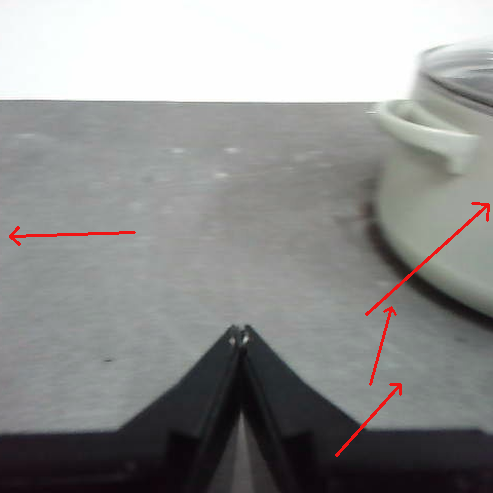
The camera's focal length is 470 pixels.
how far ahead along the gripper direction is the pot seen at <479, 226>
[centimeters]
Roughly 15.9 centimetres ahead of the tips.

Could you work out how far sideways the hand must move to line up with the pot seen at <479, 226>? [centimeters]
Approximately 14.0 centimetres right.

